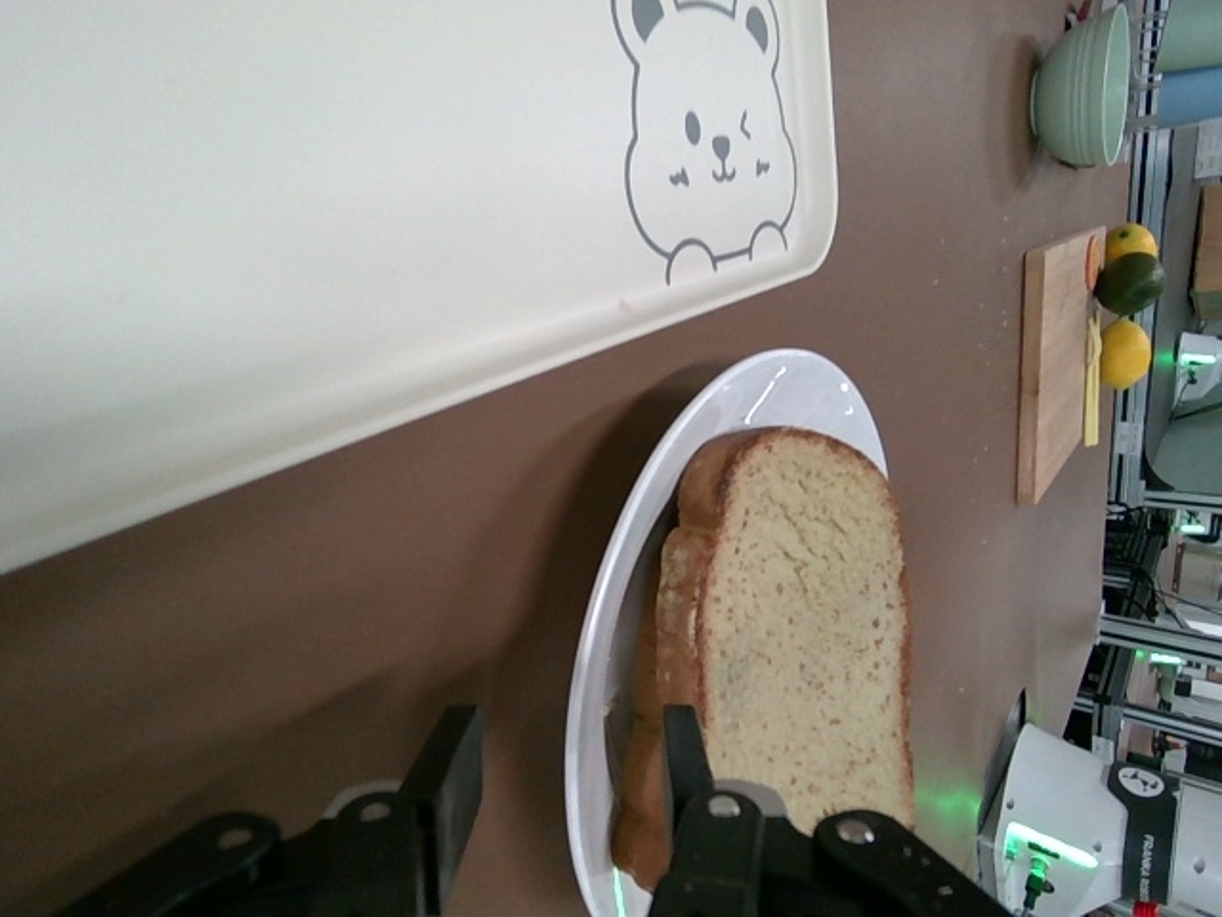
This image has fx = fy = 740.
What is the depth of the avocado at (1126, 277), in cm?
83.4
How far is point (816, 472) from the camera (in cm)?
25.0
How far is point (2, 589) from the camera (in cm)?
12.0
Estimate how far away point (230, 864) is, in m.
0.10
